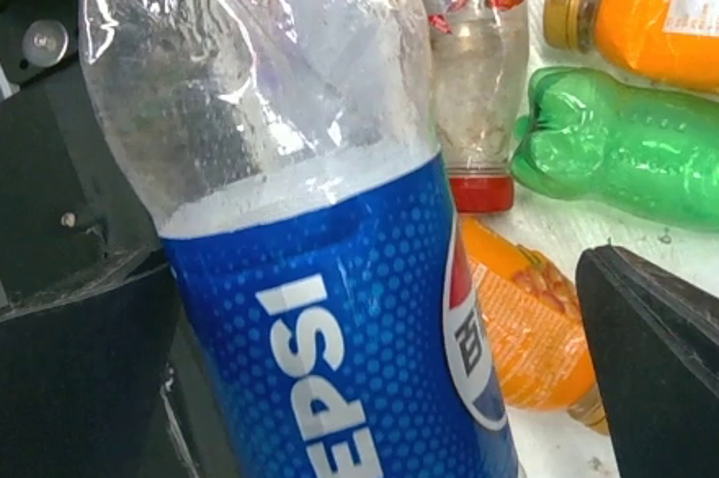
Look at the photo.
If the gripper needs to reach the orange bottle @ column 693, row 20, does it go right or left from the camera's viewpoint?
right
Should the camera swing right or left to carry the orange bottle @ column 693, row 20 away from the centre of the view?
left
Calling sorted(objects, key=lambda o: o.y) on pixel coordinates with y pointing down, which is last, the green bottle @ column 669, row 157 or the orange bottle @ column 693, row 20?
the green bottle
